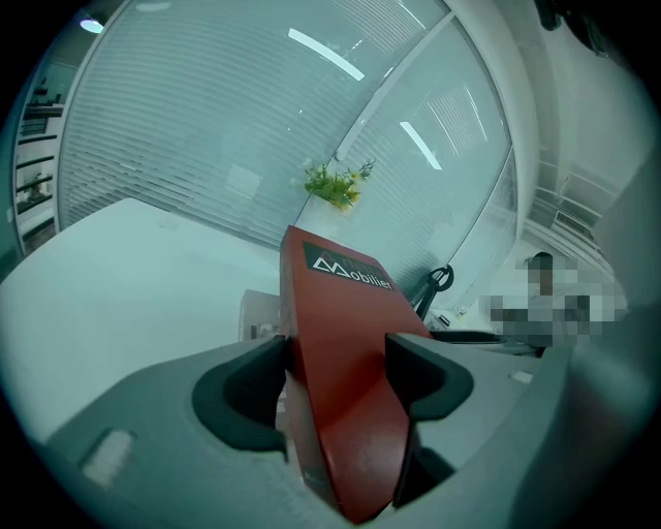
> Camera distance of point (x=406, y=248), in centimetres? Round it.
About 79 cm
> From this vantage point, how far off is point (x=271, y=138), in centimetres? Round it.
About 36 cm
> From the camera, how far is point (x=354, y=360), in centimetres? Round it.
About 8 cm
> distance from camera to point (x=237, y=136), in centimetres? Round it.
About 33 cm
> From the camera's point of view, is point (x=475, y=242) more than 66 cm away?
Yes
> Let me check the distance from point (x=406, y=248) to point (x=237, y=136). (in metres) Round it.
About 0.86 m
